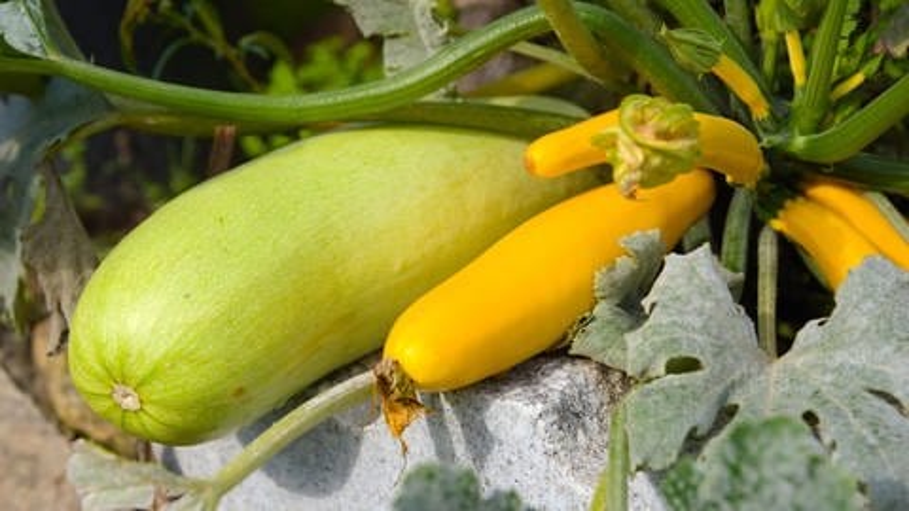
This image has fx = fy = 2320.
the sunlit leaf @ x=59, y=258 z distance from camera: 1318 mm
the green leaf @ x=686, y=356 distance to camera: 1092 mm
sensor-to-point at x=192, y=404 distance: 1180 mm
the zucchini stem @ x=767, y=290 camera range: 1211 mm
estimated depth of the point at x=504, y=415: 1173 mm
the plant stem @ x=292, y=430 depth (from camera): 1176 mm
